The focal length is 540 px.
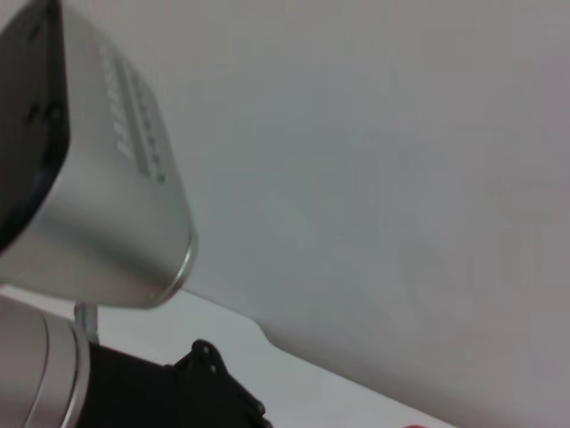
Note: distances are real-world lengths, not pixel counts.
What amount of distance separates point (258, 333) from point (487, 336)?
23.1cm

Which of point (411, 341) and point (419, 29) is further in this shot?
point (411, 341)

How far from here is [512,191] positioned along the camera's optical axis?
0.373 m

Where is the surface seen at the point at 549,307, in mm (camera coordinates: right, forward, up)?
(188, 397, -67)

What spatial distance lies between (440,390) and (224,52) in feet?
1.149

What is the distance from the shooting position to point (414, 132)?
0.390 m

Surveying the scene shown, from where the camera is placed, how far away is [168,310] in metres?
0.594

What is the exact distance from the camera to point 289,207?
1.592ft

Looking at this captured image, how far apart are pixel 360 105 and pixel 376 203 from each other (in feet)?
0.266

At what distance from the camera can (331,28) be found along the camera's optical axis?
38.6 centimetres

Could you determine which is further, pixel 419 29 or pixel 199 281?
pixel 199 281

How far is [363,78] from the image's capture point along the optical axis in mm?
391

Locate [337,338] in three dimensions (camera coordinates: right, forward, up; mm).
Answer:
(46, 533, -121)

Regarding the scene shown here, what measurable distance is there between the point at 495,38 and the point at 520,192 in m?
0.104

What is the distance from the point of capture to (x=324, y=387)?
1.652 feet

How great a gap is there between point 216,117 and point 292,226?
0.390 ft

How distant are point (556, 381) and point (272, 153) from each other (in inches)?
11.36

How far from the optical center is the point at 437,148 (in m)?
0.386

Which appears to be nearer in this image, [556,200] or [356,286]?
[556,200]

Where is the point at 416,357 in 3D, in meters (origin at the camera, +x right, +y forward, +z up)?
(0.113, 0.489, -0.128)

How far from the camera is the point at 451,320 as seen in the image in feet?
1.472
